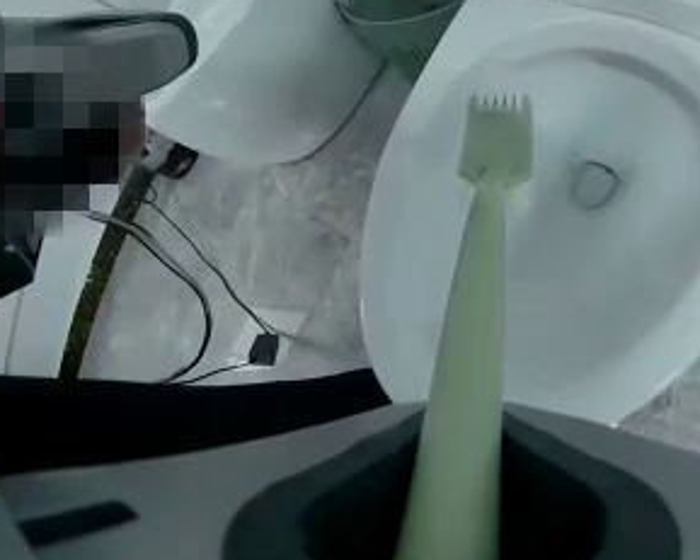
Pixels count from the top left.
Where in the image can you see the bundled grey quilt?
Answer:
This image doesn't seem to have a bundled grey quilt in it.
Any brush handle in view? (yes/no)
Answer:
Yes.
